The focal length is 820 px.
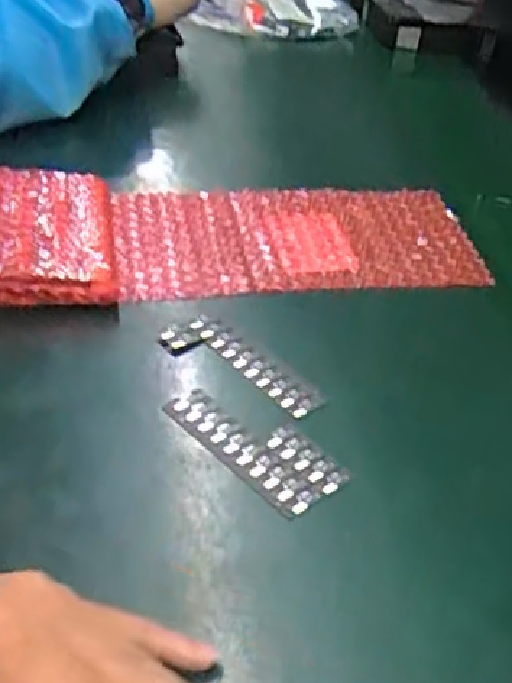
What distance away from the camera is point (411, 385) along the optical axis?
0.496 meters

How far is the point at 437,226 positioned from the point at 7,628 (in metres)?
0.430

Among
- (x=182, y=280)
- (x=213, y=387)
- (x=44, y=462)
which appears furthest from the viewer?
(x=182, y=280)

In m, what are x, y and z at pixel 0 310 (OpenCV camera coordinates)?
(-0.142, -0.015, 0.493)

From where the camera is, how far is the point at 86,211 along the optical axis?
550 millimetres

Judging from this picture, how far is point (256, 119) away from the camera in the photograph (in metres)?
0.882

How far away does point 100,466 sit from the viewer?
1.345ft

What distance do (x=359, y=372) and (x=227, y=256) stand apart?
0.387 ft

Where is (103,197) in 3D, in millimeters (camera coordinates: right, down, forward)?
(-96, -89, 569)

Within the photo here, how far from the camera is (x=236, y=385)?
45.6 centimetres

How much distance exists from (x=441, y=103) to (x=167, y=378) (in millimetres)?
565

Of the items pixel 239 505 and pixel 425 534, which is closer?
pixel 425 534

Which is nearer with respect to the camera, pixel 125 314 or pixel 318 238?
pixel 125 314

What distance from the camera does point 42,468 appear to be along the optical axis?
40.4 centimetres

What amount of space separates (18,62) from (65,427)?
1.075 feet

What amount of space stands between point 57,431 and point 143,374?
6.0 centimetres

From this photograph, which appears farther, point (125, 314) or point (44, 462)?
point (125, 314)

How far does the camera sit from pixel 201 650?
0.310 meters

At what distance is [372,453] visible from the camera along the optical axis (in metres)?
0.503

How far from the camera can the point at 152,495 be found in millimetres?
406

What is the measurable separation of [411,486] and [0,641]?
302mm

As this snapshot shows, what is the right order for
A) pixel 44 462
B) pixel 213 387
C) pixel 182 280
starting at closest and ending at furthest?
1. pixel 44 462
2. pixel 213 387
3. pixel 182 280

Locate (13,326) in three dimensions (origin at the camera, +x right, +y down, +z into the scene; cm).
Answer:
(-13.5, -0.6, 49.1)
